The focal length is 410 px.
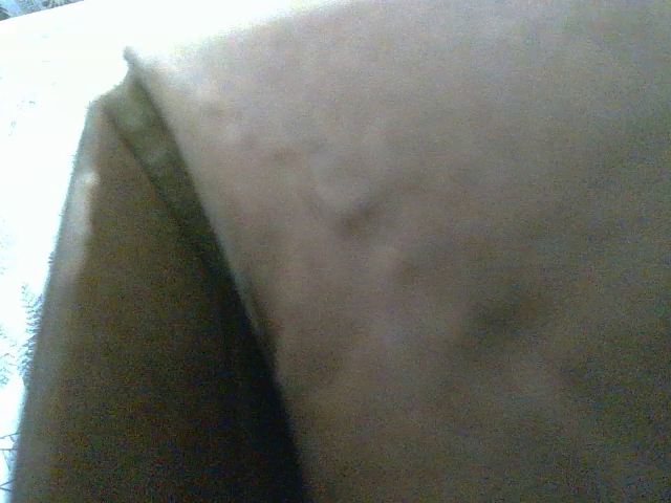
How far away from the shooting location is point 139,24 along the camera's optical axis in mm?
323

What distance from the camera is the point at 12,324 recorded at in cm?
18.9

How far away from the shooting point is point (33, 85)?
294 millimetres

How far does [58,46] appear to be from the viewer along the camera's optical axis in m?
0.32

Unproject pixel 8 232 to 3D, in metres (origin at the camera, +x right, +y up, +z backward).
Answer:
(-0.180, 0.011, -0.220)

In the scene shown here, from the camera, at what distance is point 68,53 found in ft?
1.02

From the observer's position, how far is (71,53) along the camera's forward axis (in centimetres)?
31.1

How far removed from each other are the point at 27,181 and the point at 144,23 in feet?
0.54

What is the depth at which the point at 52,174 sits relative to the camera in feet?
0.79

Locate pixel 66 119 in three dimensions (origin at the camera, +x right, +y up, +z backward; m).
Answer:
(-0.181, 0.088, -0.268)

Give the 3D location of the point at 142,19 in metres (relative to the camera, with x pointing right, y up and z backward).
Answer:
(-0.159, 0.188, -0.327)

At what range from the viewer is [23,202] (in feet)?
0.76

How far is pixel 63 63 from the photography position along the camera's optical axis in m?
0.31
